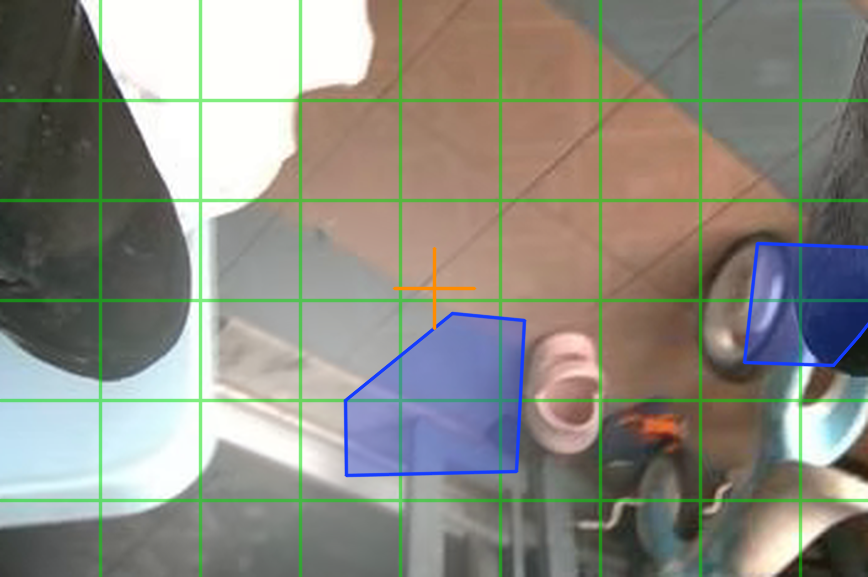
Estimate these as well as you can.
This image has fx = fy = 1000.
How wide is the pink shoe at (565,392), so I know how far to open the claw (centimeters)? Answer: Something like 10 centimeters.
